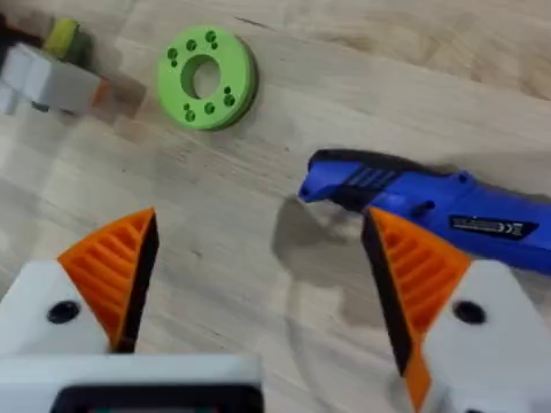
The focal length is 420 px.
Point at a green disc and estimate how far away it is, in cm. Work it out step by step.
Position in the image: (206, 44)
Endpoints: (207, 26), (207, 129)
Size in the image = 129 - 26 = 103 px
Real size ≈ 8.6 cm
Depth = focal length · real size / size in the image = 420 · 8.6 / 103 = 35.1 cm
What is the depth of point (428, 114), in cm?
32.2
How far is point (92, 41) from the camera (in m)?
0.418
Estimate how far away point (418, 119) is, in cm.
32.4
